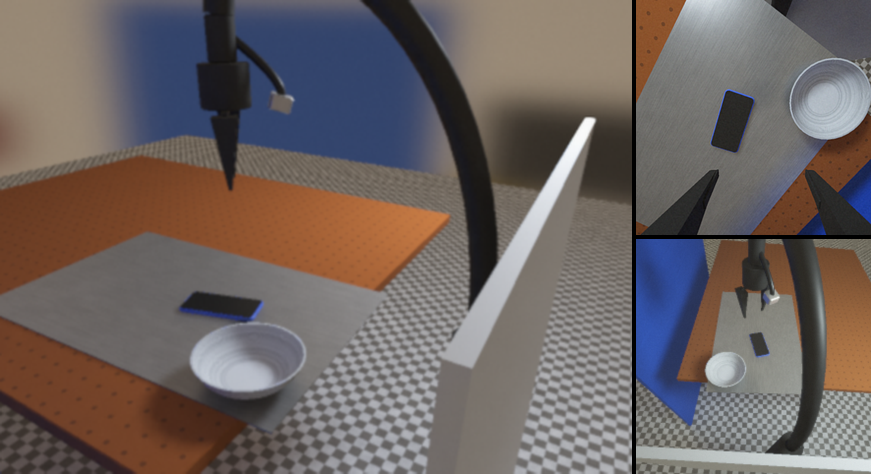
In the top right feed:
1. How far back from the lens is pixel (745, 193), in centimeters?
44.7
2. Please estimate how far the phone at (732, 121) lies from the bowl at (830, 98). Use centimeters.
23.8
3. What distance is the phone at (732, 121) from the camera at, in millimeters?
389
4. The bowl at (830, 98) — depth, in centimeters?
36.7
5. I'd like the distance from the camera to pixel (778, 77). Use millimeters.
366
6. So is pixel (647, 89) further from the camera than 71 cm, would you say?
No
